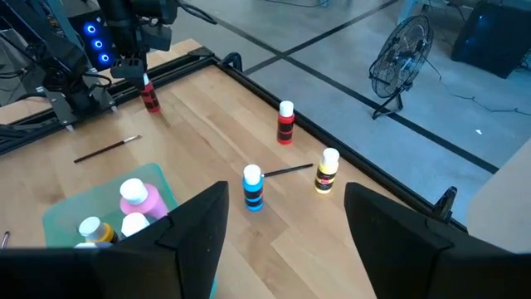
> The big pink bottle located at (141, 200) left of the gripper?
yes
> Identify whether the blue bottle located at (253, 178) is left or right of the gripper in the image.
Left, judging by the image.
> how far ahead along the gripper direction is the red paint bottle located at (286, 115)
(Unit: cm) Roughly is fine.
About 44 centimeters.
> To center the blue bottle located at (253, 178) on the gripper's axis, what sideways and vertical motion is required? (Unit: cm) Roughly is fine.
The alignment correction needed for the blue bottle located at (253, 178) in the gripper's own frame is 3 centimeters to the left and 14 centimeters down.
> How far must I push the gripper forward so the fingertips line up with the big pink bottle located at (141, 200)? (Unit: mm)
That'd be 196 millimeters.
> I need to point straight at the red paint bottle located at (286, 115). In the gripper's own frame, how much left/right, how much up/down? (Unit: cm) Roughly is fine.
Move 3 centimeters to the right and 8 centimeters down.
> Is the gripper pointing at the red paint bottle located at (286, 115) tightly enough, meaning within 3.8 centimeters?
no
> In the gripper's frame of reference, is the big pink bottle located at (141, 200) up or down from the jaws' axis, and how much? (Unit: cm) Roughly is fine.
For the arm to point straight at the big pink bottle located at (141, 200), its up/down shift in the end effector's frame is 12 centimeters down.
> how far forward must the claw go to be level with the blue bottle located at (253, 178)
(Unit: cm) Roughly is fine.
That'd be 28 centimeters.
